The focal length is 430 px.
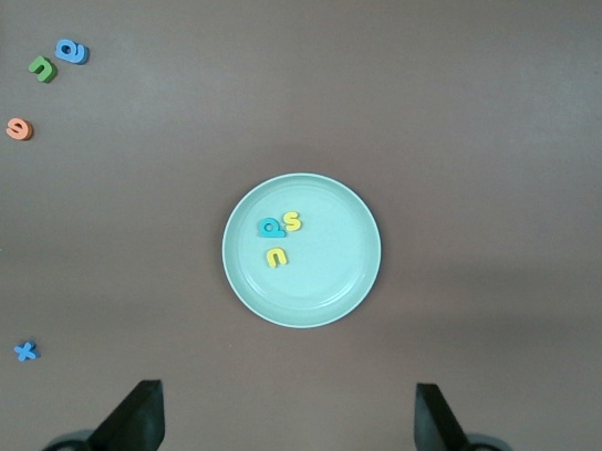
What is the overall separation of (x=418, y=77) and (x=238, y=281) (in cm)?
34.0

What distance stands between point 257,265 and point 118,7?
0.356 m

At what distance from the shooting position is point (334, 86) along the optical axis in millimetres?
530

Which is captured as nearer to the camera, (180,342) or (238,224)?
(238,224)

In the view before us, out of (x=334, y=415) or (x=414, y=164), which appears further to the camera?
(x=334, y=415)

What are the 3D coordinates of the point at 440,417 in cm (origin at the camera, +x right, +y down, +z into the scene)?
(4.0, 5.5, 11.9)

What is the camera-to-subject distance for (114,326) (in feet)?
1.935

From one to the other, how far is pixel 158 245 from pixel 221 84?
0.222m

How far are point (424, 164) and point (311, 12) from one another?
0.753 feet

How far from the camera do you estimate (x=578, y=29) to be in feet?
1.663

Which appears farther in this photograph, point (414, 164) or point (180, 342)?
point (180, 342)

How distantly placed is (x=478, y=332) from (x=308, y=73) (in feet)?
1.336

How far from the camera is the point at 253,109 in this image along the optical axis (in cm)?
53.8

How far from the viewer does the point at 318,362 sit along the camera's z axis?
1.916 feet

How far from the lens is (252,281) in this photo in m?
0.562

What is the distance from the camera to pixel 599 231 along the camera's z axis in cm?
54.0

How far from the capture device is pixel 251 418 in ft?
1.973

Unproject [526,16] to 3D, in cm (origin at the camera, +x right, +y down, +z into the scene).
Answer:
(27.2, -25.4, 50.7)

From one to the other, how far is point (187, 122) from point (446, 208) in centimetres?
34.6

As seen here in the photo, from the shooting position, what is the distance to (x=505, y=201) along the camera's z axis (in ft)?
1.774

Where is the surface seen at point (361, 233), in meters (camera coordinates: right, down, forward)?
(0.077, 0.011, 0.545)
